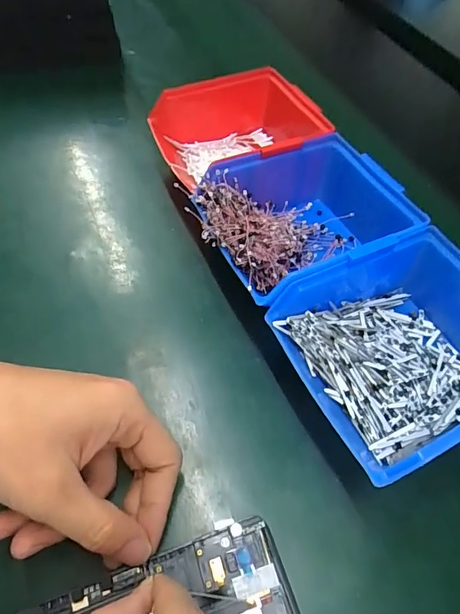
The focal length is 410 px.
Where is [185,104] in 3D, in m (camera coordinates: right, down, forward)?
(-0.041, -0.188, 0.382)

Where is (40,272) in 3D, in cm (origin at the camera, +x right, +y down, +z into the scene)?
(-15.0, -2.8, 32.8)

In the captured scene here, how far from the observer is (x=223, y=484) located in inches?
9.75

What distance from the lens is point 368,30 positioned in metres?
0.856

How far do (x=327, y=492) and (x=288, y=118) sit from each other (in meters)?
0.363

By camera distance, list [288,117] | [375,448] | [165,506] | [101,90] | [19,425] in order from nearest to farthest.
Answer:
[19,425]
[165,506]
[375,448]
[288,117]
[101,90]

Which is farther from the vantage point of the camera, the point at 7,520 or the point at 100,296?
the point at 100,296

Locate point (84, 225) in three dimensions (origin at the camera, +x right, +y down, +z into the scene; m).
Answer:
(-0.126, -0.071, 0.358)

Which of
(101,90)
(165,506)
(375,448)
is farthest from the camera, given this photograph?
(101,90)

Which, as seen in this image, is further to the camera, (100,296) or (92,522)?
(100,296)

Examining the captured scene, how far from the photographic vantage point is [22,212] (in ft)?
1.221

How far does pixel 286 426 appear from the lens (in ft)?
0.881

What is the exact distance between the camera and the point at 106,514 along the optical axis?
0.630ft

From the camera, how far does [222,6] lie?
2.490 feet

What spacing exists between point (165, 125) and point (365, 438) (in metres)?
0.317

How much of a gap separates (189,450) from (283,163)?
0.231 metres

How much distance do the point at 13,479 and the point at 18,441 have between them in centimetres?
1.6

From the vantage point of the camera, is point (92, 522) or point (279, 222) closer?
point (92, 522)

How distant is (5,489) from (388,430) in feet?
0.688

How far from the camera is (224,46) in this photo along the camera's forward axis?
31.98 inches

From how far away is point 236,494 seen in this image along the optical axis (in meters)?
0.245

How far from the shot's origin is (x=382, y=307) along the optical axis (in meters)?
0.315

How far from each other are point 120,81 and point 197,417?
42.8cm
